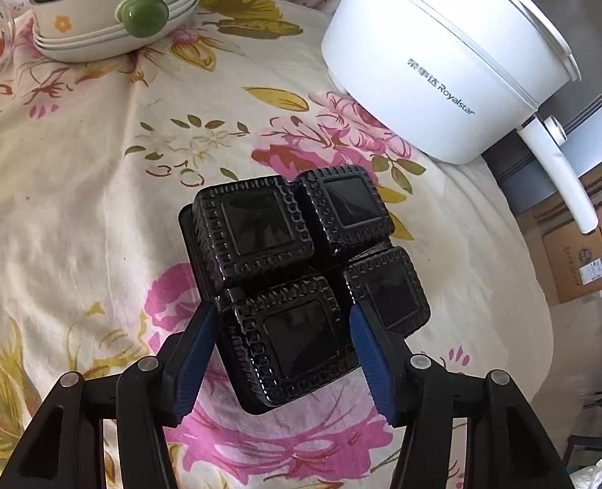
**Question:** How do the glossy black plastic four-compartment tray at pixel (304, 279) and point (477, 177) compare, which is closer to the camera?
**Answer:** the glossy black plastic four-compartment tray at pixel (304, 279)

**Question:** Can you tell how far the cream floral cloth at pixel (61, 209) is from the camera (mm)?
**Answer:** approximately 120 millimeters

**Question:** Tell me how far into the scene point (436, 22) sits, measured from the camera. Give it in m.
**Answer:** approximately 0.131 meters

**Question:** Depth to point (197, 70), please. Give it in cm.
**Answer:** approximately 18.5 centimeters

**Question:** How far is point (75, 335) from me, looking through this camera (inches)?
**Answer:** approximately 4.1 inches

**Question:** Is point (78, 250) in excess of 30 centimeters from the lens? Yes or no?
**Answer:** no

